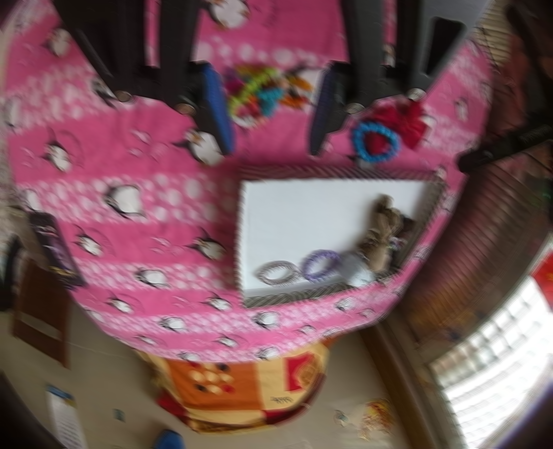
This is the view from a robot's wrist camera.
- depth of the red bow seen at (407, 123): 21 centimeters
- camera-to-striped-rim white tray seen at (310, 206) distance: 27 centimeters
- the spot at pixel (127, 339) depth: 35 centimeters
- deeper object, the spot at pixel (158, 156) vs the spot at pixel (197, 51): The spot at pixel (158, 156)
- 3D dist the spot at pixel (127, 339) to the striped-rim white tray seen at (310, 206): 52 centimeters
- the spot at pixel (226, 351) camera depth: 41 centimeters
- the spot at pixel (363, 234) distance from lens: 32 centimeters
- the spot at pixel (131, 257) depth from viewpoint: 25 centimeters
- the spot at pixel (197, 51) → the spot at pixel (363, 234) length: 33 centimeters
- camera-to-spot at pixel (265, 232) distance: 27 centimeters
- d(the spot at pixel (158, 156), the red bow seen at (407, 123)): 29 centimeters
